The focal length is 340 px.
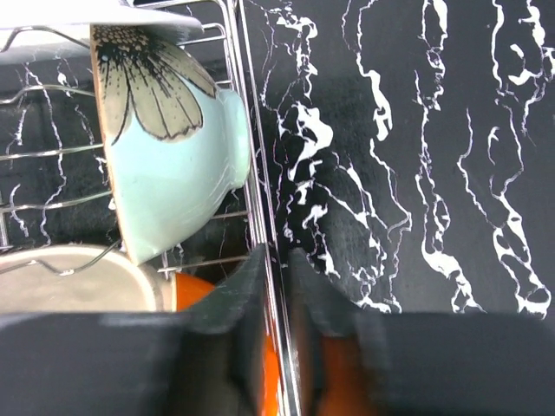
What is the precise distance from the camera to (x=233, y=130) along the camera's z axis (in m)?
0.16

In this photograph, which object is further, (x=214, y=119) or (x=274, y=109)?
(x=274, y=109)

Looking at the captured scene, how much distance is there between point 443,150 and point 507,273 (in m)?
0.11

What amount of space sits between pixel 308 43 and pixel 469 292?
22.5cm

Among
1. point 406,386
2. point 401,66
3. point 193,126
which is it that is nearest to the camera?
point 406,386

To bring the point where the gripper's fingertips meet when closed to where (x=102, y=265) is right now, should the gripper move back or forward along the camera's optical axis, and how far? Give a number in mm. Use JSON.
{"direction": "forward", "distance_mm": 42}

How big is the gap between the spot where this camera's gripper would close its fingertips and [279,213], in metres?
0.11

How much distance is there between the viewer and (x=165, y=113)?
0.425 feet

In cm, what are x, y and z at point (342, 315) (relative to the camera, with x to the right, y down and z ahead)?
(1.4, 2.3, 7.6)

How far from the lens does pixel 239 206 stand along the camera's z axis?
0.26 m

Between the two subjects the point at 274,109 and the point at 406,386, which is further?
the point at 274,109

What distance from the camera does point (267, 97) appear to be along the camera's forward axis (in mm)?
255

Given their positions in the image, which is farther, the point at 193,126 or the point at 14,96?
the point at 14,96

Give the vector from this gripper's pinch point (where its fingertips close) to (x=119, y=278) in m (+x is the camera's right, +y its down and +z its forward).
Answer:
(-0.087, 0.018, 0.037)

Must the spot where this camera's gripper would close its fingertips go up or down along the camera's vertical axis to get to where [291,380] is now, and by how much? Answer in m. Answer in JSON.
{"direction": "down", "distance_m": 0.107}

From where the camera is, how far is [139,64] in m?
0.13

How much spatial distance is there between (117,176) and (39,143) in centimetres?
19.3

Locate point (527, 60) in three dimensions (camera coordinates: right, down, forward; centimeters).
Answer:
(18.6, -11.4, 25.3)

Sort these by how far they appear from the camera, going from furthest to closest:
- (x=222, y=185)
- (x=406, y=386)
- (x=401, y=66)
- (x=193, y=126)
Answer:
(x=401, y=66)
(x=222, y=185)
(x=193, y=126)
(x=406, y=386)

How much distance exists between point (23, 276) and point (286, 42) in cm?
23.1

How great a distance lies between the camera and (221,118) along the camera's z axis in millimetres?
155

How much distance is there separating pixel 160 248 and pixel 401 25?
237 millimetres

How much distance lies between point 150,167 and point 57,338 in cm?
10.1

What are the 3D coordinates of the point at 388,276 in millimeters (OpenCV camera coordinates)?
(82, 49, 257)

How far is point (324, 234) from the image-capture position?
0.26 m

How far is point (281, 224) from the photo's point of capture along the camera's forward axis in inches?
10.12

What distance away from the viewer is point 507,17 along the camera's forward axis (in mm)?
253
